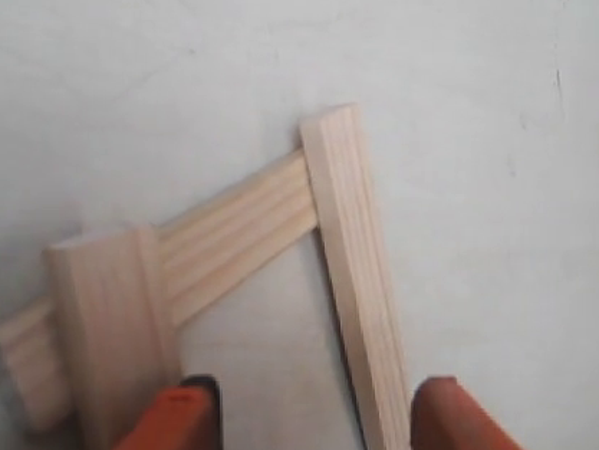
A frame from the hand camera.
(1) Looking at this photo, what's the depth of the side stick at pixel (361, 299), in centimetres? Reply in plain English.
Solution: The camera sees the side stick at pixel (361, 299) at a depth of 18.7 centimetres.
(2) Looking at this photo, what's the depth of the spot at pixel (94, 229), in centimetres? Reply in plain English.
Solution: The camera sees the spot at pixel (94, 229) at a depth of 13.3 centimetres.
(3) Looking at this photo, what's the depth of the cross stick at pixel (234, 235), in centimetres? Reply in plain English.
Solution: The camera sees the cross stick at pixel (234, 235) at a depth of 15.7 centimetres.
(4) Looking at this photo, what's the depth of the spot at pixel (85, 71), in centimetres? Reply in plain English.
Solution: The camera sees the spot at pixel (85, 71) at a depth of 13.5 centimetres.
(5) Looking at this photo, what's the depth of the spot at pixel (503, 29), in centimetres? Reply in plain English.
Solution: The camera sees the spot at pixel (503, 29) at a depth of 30.1 centimetres.
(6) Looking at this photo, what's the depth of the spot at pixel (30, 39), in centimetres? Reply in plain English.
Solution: The camera sees the spot at pixel (30, 39) at a depth of 12.6 centimetres.
